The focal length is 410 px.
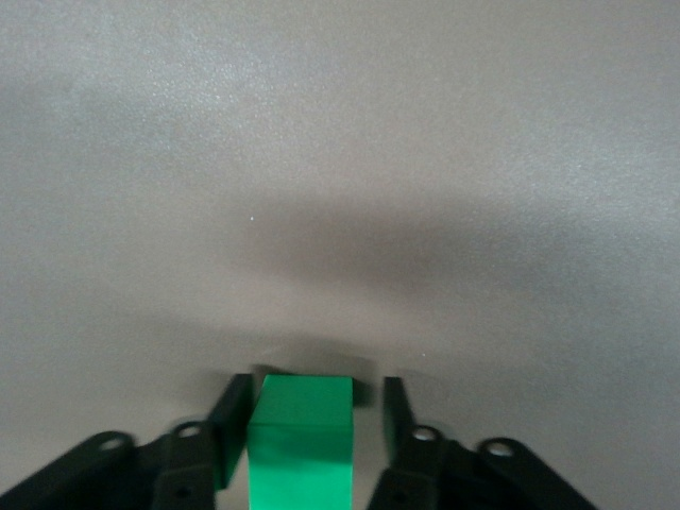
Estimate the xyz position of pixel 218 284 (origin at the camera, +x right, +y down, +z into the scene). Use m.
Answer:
(-0.047, 0.009, 0.153)

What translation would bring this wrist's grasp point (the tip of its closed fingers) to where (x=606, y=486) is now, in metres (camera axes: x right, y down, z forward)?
(0.117, 0.030, 0.001)

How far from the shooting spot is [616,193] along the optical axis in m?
0.143

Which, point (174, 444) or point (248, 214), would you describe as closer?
point (174, 444)

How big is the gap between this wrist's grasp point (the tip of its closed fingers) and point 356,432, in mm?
18

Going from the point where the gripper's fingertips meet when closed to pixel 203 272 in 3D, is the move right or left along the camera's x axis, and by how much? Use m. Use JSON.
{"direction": "left", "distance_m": 0.042}

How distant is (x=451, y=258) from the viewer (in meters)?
0.149

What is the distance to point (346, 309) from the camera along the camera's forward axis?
0.154 metres

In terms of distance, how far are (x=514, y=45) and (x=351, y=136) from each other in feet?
0.201

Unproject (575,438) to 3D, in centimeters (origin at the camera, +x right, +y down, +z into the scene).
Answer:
(9.2, 7.1, 16.1)

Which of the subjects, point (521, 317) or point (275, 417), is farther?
point (521, 317)

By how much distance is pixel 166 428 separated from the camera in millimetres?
165

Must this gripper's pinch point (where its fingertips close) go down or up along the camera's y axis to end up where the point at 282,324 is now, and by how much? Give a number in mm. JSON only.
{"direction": "up", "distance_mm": 38}

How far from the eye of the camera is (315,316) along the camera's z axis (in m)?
0.155

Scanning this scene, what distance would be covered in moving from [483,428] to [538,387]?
0.088ft

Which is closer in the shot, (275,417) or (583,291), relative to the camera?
(275,417)

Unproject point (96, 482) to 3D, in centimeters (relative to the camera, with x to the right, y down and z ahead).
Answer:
(-5.8, 5.3, 9.7)

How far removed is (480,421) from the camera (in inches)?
6.36

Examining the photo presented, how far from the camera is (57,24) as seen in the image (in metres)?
0.138

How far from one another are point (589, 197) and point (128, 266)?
0.553 ft

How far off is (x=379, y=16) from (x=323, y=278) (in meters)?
0.091

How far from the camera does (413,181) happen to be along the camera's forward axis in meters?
0.144

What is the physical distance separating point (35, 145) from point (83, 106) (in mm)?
23

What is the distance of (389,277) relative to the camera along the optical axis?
151 millimetres
